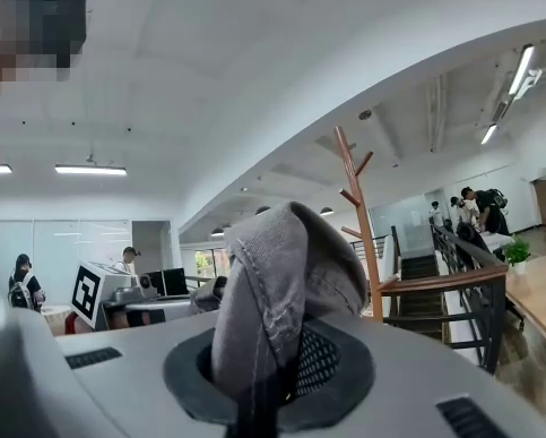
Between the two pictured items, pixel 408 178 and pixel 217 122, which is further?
pixel 408 178

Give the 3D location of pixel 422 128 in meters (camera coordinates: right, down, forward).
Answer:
(3.301, -2.033, 2.805)

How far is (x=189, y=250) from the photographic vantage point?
5433mm

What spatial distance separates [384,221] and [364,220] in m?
5.906

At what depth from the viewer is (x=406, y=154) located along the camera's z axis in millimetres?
3978

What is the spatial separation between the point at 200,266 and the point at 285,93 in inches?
226.93

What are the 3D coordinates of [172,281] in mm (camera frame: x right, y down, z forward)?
(-1307, 801, 1966)

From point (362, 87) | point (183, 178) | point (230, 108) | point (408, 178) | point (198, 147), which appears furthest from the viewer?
point (408, 178)

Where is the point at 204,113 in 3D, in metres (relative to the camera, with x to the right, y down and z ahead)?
(-1.024, -1.559, 2.219)

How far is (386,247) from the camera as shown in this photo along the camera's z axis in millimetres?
3797

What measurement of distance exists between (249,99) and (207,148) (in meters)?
0.983

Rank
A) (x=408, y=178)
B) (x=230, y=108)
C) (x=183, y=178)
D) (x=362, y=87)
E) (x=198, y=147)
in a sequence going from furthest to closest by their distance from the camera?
(x=408, y=178), (x=183, y=178), (x=198, y=147), (x=230, y=108), (x=362, y=87)

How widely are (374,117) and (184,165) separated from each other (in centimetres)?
371.3

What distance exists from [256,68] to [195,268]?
5.724 meters

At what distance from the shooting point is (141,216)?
2778 mm

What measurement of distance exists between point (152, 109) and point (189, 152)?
3.438ft

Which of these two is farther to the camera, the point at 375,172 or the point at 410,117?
the point at 375,172

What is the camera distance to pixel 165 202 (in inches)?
121.26

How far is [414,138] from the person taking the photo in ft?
10.536

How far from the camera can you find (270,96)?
126.5cm

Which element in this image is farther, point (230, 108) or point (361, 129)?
point (361, 129)

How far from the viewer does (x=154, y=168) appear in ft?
9.783

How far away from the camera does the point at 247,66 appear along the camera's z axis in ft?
5.100
